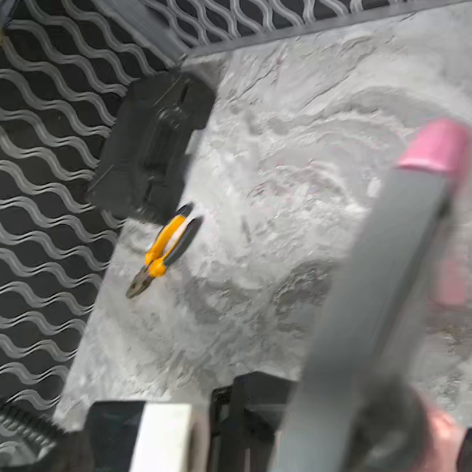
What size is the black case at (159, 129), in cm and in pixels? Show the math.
Actual size ≈ 23.7 cm
Edges: (123, 217), (184, 73)
Apparent size = √((184 - 123)² + (217 - 73)²) = 156 px
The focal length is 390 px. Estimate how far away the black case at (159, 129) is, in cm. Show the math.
Depth = focal length × actual size / apparent size = 390 × 23.7 / 156 = 59.2 cm
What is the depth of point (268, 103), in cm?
59.3
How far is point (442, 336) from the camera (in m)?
0.356
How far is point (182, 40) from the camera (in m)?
0.790
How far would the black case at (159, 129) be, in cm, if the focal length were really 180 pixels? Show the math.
Depth = focal length × actual size / apparent size = 180 × 23.7 / 156 = 27.3 cm
